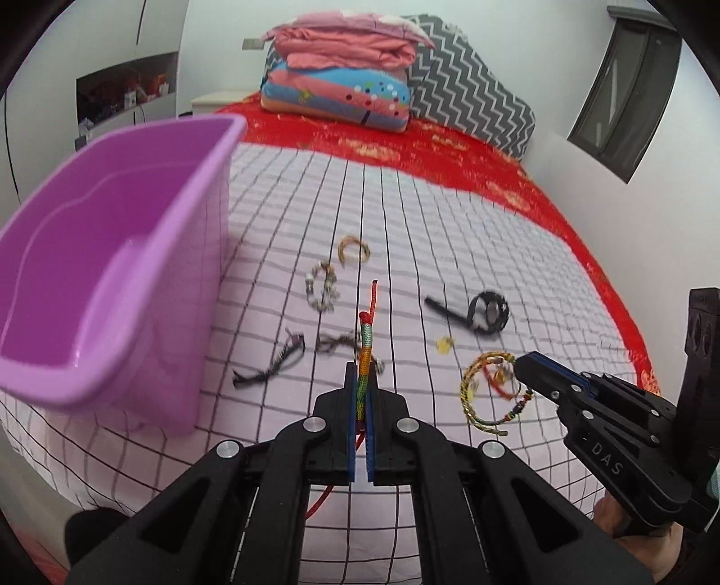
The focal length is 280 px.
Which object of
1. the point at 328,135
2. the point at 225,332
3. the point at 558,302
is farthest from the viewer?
the point at 328,135

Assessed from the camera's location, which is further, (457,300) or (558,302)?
(558,302)

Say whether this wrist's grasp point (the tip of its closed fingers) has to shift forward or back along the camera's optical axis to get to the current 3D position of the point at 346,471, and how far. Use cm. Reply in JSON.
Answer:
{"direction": "back", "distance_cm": 6.5}

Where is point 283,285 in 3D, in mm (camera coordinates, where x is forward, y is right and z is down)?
(357, -102, -21)

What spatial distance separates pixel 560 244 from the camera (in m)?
0.772

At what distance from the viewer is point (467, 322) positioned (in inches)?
15.55

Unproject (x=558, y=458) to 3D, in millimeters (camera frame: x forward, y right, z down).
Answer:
(276, 290, 231)

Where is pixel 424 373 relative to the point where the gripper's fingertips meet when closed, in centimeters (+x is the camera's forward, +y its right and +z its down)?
(19.6, 7.9, 5.5)

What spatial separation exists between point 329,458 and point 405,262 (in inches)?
16.15

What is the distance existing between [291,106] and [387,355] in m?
1.074

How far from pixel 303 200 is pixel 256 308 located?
27.2cm

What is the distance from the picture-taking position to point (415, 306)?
398 millimetres

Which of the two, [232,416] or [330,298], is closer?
[232,416]

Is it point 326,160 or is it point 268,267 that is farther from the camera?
point 326,160

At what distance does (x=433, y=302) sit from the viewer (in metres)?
0.404

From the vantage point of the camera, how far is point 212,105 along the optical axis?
1218 millimetres

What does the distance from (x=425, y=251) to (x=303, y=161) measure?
0.390 m

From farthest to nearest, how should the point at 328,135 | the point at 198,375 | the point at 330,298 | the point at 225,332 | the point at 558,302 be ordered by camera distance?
the point at 328,135 > the point at 558,302 > the point at 330,298 > the point at 225,332 > the point at 198,375

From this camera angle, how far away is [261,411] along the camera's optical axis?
248 millimetres

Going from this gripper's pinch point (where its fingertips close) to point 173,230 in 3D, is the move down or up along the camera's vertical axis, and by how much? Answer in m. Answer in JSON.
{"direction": "up", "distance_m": 0.072}

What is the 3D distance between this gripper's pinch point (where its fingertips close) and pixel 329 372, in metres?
0.177

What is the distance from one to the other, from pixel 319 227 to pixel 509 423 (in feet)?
1.390

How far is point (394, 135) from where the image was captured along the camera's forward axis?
1.035 meters

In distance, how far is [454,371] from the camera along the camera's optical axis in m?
0.339

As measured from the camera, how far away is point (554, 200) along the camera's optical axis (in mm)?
1457

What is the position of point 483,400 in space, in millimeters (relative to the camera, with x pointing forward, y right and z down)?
(319, 160, 130)

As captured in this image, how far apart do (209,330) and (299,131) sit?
32.50 inches
